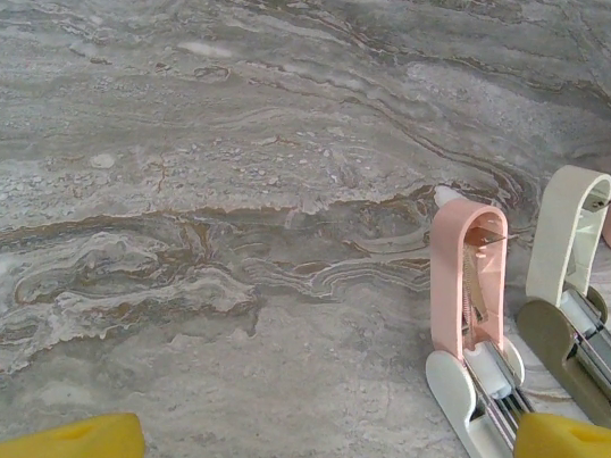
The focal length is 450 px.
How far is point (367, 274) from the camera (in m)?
0.21
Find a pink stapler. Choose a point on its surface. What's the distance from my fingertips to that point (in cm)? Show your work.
Where the fingertips would meet: at (328, 438), depth ≈ 9.3 cm
Pink stapler: at (474, 369), depth ≈ 16.5 cm
Forward = object depth - fingertip depth = 16.5 - 9.3 = 7.2 cm
Right of the fingertips ≈ 5.5 cm
Down from the fingertips ≈ 0.2 cm
Total distance = √(forward² + right² + down²) = √(7.2² + 5.5² + 0.2²) = 9.1 cm
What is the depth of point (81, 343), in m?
0.17
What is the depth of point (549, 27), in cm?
39.4
